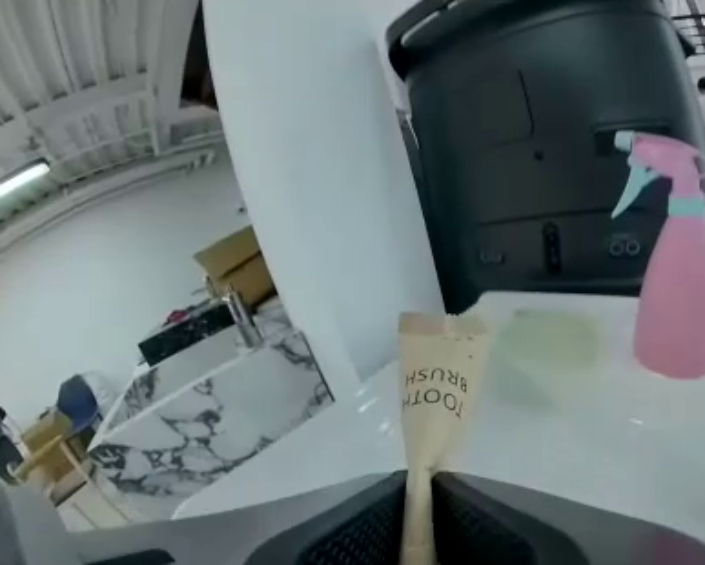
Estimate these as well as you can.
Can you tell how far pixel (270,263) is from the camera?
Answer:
It's roughly 56.1 centimetres from the lens.
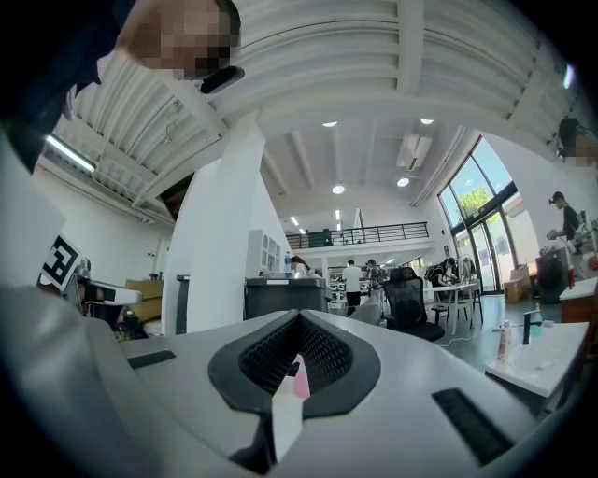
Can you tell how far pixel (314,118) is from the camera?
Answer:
It's roughly 102.1 centimetres from the lens.
